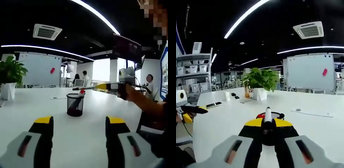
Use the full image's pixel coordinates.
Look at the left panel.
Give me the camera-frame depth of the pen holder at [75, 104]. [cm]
33 cm
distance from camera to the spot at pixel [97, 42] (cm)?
332 cm
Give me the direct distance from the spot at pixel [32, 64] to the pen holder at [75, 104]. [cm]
125 cm
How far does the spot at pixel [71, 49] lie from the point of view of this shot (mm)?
4164 mm
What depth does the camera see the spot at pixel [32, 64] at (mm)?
1072 mm
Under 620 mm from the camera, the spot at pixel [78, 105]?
yes
